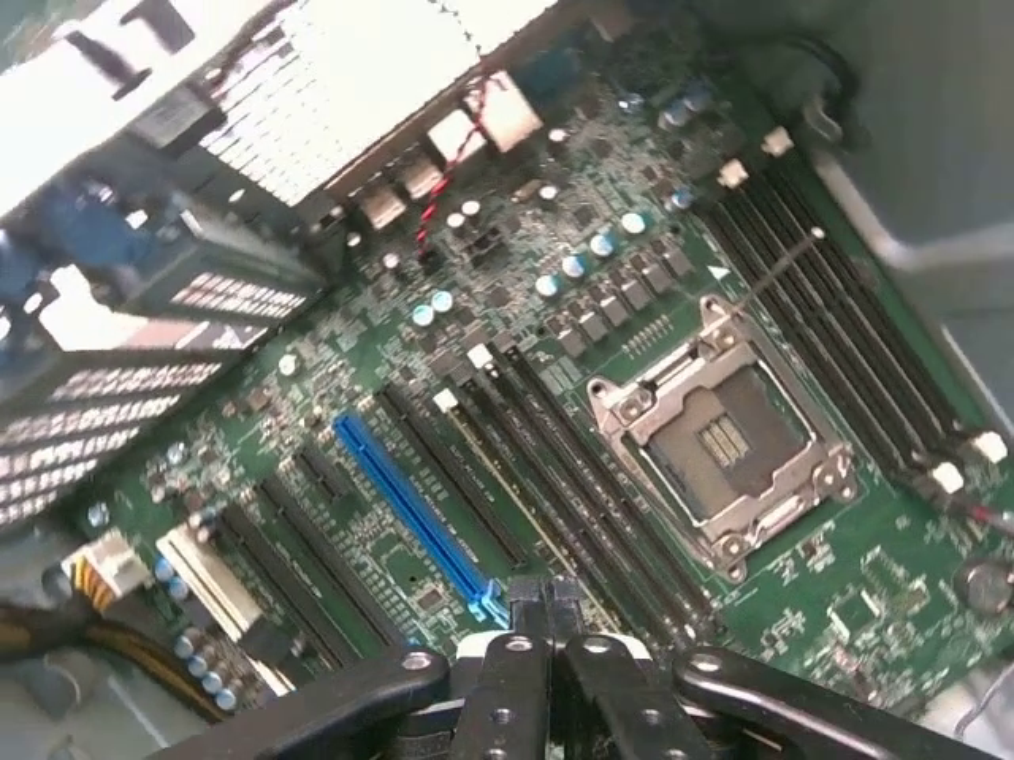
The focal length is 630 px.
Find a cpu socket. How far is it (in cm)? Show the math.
Location: (720, 431)
Opposite edges: (664, 358), (788, 525)
Size in the image = √((788 − 664)² + (525 − 358)²) = 208 px
Physical size ≈ 8.4 cm
Depth = focal length × physical size ÷ size in the image = 630 × 8.4 ÷ 208 = 25.4 cm
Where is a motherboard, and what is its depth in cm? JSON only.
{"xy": [642, 376], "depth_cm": 24.4}
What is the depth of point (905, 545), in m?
0.255
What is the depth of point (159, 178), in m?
0.137
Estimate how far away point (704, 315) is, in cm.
24.7
